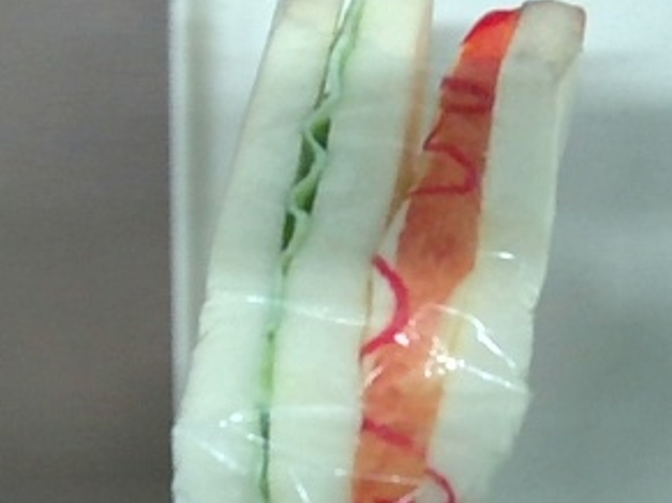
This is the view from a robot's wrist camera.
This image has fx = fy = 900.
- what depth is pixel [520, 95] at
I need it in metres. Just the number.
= 0.141
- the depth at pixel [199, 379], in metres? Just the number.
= 0.123
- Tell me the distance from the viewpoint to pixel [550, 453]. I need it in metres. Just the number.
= 0.250
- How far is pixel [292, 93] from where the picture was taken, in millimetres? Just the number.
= 146
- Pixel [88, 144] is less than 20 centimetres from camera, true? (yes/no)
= No.
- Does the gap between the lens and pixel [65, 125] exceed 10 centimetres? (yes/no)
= Yes.
